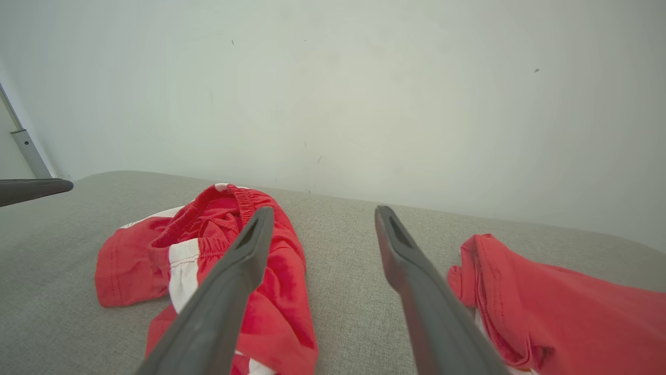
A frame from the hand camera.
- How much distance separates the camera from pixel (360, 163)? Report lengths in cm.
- 55.4 cm
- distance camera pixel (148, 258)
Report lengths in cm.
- 22.7 cm
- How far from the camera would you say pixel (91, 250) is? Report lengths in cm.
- 28.6 cm
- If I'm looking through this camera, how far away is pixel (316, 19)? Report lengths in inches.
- 17.9 in
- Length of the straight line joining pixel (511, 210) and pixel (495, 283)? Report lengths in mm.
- 388 mm
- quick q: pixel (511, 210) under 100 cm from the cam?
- yes
